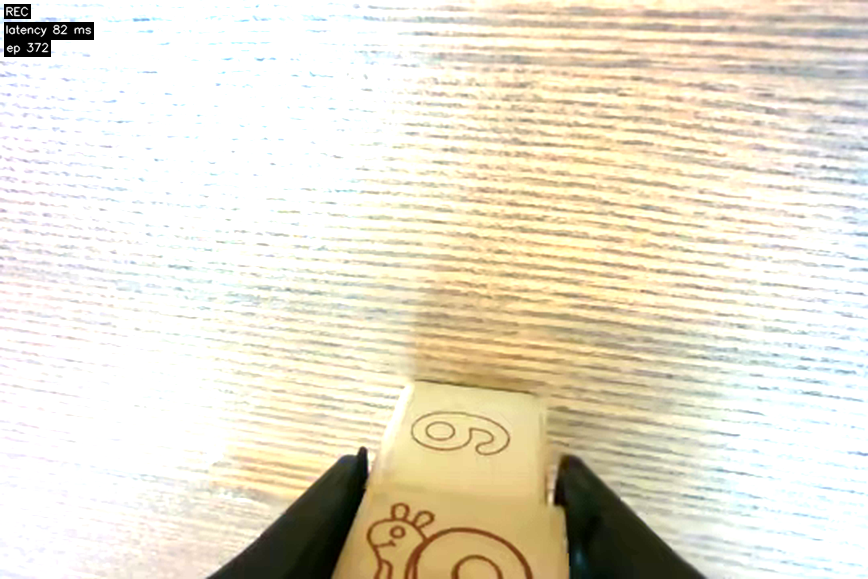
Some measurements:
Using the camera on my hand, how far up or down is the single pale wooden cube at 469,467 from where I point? About 1.0 cm up.
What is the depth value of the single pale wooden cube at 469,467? Close to 8.4 cm.
